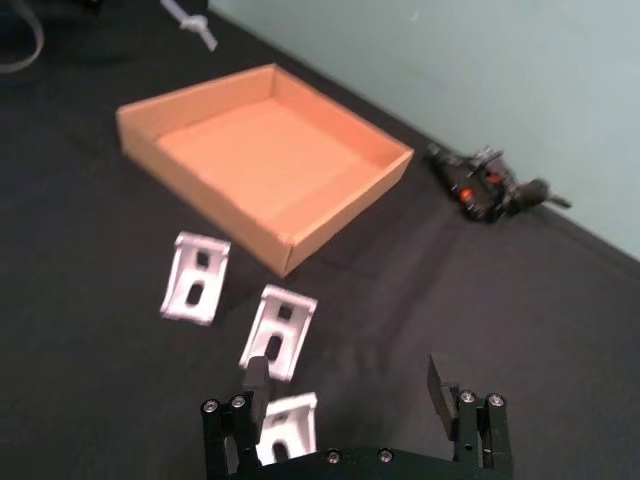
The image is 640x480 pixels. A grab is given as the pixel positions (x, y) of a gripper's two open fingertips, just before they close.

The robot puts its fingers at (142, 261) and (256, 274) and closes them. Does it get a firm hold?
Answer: Yes

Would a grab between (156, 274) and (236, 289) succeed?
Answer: Yes

